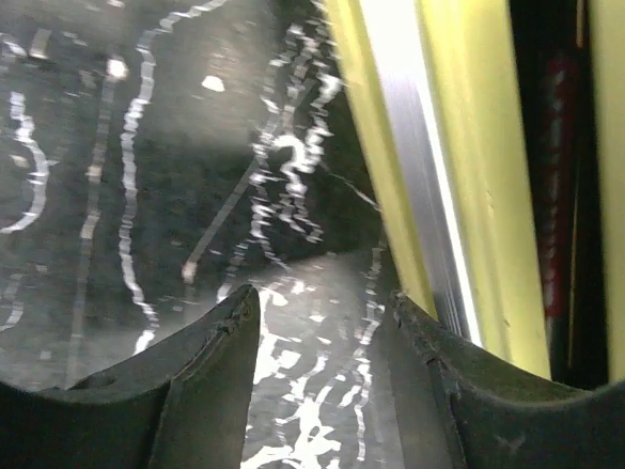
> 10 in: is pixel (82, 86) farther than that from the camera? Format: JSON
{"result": false}
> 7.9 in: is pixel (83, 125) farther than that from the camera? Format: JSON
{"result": false}
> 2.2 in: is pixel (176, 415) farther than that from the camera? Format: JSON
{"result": true}
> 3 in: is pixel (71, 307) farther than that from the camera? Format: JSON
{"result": true}
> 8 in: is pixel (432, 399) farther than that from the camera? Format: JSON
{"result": false}
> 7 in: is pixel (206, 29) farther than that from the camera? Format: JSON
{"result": false}
